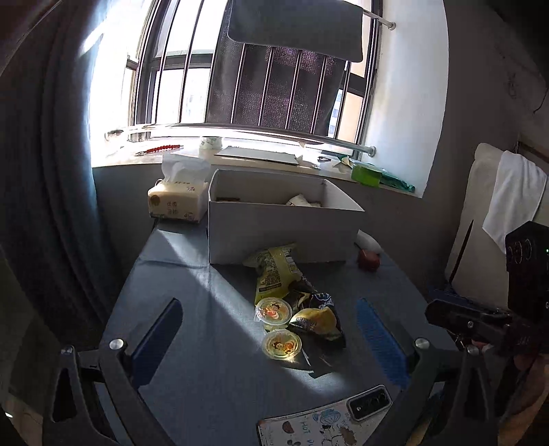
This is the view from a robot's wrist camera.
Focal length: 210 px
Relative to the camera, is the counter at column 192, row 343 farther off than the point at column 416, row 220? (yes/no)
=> No.
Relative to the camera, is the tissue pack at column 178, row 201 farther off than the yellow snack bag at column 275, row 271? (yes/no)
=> Yes.
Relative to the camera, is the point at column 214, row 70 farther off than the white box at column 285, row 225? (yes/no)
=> Yes.
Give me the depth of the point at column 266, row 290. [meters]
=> 0.30
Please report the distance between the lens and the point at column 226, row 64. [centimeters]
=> 69
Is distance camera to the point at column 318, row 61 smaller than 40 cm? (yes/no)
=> No.
